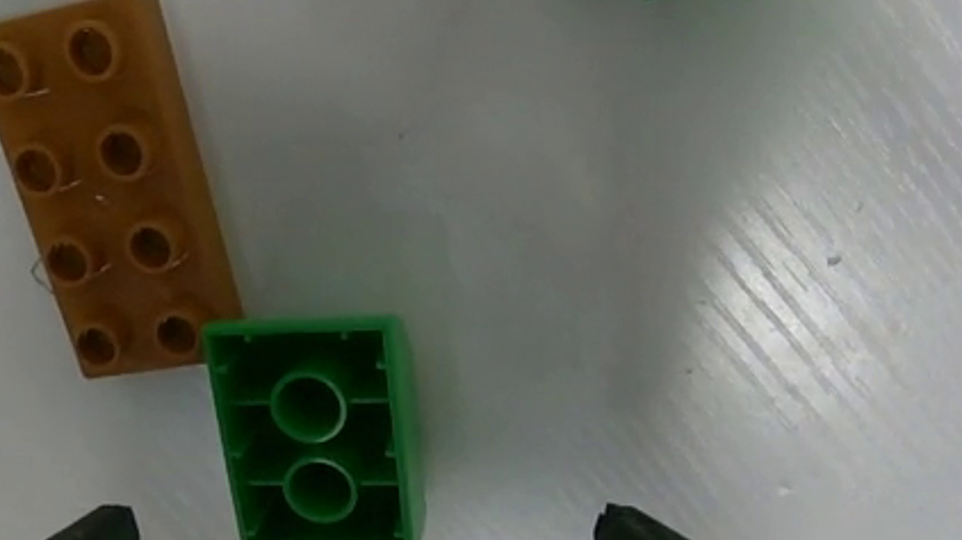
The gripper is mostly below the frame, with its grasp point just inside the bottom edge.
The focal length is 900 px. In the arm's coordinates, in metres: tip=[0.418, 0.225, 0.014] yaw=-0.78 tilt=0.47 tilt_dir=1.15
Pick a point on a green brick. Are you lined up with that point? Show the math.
Green brick: at (313, 395)
Going straight down, the gripper lands at: (370, 497)
Error right in the image ≈ -0.011 m
Error up in the image ≈ 0.018 m
Image right, in the arm's axes = (cos(yaw), sin(yaw)) = (cos(-0.78), sin(-0.78)) = (0.711, -0.703)
Image up, in the arm's axes = (-sin(yaw), cos(yaw)) = (0.703, 0.711)
Move = error right × image right + error up × image up = -0.011 × (0.711, -0.703) + 0.018 × (0.703, 0.711) = (0.005, 0.021) m
Target = tip + move = (0.418, 0.225) + (0.005, 0.021) = (0.423, 0.246) m
Distance to move = √(0.005² + 0.021²) = 0.022 m
Lined up (within 0.02 m)? 0.022 ≥ 0.02, so no
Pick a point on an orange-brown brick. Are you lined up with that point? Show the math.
Orange-brown brick: at (80, 80)
Going straight down, the gripper lands at: (370, 497)
Error right in the image ≈ -0.049 m
Error up in the image ≈ 0.068 m
Image right, in the arm's axes = (cos(yaw), sin(yaw)) = (cos(-0.78), sin(-0.78)) = (0.711, -0.703)
Image up, in the arm's axes = (-sin(yaw), cos(yaw)) = (0.703, 0.711)
Move = error right × image right + error up × image up = -0.049 × (0.711, -0.703) + 0.068 × (0.703, 0.711) = (0.013, 0.083) m
Target = tip + move = (0.418, 0.225) + (0.013, 0.083) = (0.431, 0.308) m
Distance to move = √(0.013² + 0.083²) = 0.084 m
Lined up (within 0.02 m)? 0.084 ≥ 0.02, so no
